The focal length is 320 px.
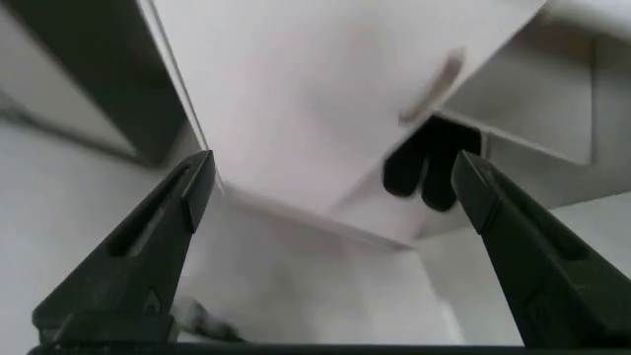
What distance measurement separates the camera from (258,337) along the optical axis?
30.33 inches

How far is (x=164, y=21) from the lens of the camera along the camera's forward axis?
338 mm

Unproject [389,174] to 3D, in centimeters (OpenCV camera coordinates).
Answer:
(13.8, -0.5, 58.5)

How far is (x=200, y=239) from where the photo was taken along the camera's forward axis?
32.75 inches

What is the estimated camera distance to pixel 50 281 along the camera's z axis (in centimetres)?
75.3

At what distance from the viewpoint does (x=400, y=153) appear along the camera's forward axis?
1.954 feet

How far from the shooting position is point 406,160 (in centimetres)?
58.5

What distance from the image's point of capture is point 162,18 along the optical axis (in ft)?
1.101

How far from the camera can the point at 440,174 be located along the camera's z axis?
1.901 feet

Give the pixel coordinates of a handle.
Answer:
(433,88)
